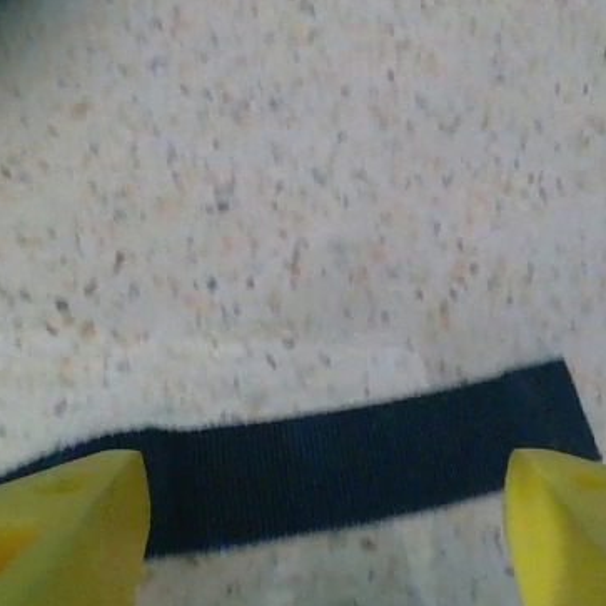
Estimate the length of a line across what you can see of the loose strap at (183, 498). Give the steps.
Physical size: about 2.5 cm
Edges: (172, 429), (193, 554)
Apparent size = sqrt((193 - 172)^2 + (554 - 429)^2) = 127 px
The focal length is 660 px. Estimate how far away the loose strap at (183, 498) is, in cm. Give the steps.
Distance = focal length * physical size / apparent size = 660 * 2.5 / 127 = 13.0 cm
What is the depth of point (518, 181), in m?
0.177
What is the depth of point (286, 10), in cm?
18.8
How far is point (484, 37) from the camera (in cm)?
19.6
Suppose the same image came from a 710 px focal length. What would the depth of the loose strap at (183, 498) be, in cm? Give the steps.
Distance = focal length * physical size / apparent size = 710 * 2.5 / 127 = 14.0 cm
